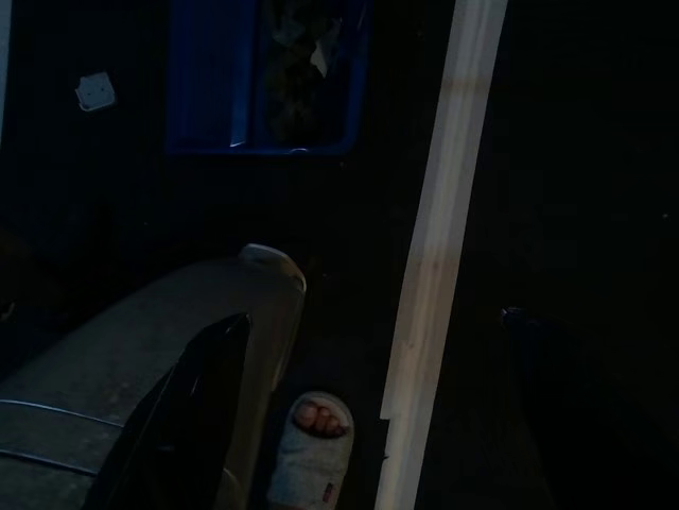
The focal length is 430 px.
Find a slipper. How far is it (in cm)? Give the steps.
Pixel: (312, 464)
Edge pixels: (280, 443), (348, 459)
Apparent size = √((348 − 280)² + (459 − 443)²) = 70 px
True size ≈ 9.8 cm
Depth = focal length × true size / apparent size = 430 × 9.8 / 70 = 60.2 cm
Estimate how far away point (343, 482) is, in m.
0.595
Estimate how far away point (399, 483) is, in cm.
60.9
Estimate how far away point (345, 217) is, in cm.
57.0
